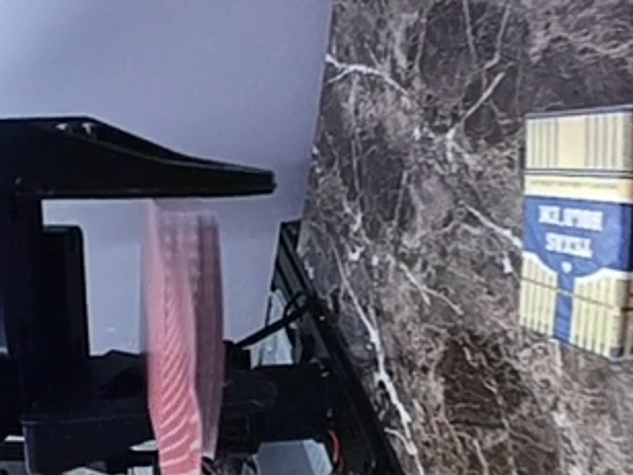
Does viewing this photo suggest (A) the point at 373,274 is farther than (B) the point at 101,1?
No

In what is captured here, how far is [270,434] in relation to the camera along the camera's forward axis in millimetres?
528

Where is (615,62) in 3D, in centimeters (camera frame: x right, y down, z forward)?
(12.3, -6.8, 26.3)

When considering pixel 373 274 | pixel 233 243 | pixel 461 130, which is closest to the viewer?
pixel 461 130

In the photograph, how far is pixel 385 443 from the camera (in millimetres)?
477

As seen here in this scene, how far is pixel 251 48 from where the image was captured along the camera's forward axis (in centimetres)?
61.3

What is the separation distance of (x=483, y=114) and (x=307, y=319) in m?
0.298

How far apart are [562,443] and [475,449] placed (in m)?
0.076

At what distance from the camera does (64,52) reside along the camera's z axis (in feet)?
1.853

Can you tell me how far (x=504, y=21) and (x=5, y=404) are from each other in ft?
0.938

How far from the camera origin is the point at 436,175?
0.412m

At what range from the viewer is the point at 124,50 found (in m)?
0.579

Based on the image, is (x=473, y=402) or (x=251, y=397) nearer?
(x=473, y=402)

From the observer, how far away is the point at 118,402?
0.684 ft

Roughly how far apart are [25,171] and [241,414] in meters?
0.353

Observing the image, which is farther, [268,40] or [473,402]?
[268,40]

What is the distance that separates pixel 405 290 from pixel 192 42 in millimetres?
298

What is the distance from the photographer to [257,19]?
60.1 cm

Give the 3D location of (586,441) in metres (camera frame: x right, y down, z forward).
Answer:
(0.118, 0.086, 0.280)

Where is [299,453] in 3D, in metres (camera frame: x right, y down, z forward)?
(-0.012, 0.202, 0.642)

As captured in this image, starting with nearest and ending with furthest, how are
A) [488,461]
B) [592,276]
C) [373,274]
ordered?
[592,276], [488,461], [373,274]

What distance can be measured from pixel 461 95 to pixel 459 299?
11.2cm

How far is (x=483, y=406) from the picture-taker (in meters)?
0.360
